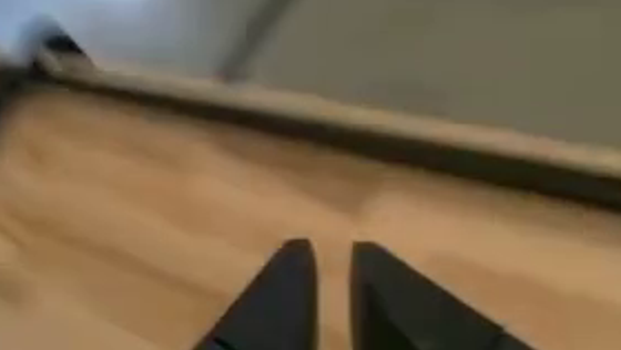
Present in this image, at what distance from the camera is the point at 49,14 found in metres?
2.803

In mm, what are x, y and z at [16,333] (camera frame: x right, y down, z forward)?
(-235, 126, 571)

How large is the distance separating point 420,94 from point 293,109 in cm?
128.8

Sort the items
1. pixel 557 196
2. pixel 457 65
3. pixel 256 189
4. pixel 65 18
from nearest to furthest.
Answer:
1. pixel 557 196
2. pixel 256 189
3. pixel 457 65
4. pixel 65 18

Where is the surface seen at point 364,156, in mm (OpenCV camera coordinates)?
(40, -15, 545)

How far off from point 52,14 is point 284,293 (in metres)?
2.967

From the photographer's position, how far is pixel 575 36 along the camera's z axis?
1758 millimetres

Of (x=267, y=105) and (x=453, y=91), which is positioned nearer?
(x=267, y=105)

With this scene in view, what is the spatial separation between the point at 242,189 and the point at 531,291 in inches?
9.26

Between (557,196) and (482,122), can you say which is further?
(482,122)

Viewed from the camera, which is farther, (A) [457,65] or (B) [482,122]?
(A) [457,65]

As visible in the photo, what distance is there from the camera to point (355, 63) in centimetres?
198.6

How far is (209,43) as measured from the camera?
229.6cm

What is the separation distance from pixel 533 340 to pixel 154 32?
2.212m

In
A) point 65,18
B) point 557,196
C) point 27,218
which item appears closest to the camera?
point 557,196

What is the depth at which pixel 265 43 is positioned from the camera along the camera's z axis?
218.9 centimetres

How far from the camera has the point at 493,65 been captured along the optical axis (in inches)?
70.81

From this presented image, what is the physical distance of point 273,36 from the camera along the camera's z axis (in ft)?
7.185

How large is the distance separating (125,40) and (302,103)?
2041mm

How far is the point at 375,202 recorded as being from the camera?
0.516 metres

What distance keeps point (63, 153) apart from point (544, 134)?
1.203 metres

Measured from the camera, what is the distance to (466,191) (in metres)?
0.494

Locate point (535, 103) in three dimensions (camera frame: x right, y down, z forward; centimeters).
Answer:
(51.5, -16.8, 168.3)
